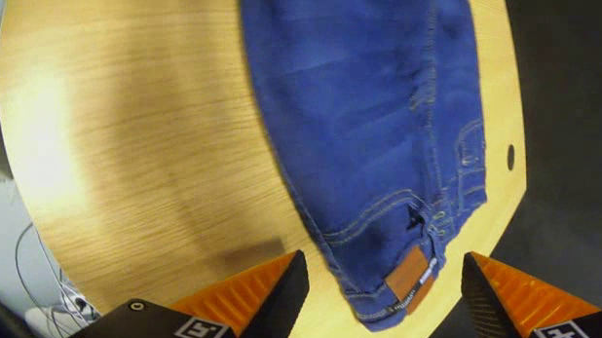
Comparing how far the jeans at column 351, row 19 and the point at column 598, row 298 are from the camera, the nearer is the jeans at column 351, row 19.
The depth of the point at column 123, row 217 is 12.6 centimeters.
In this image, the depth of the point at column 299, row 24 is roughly 15.2 centimeters.
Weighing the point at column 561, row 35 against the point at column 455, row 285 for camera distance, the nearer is the point at column 455, row 285.
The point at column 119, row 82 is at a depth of 11.8 centimeters.
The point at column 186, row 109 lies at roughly 14.1 centimeters from the camera.
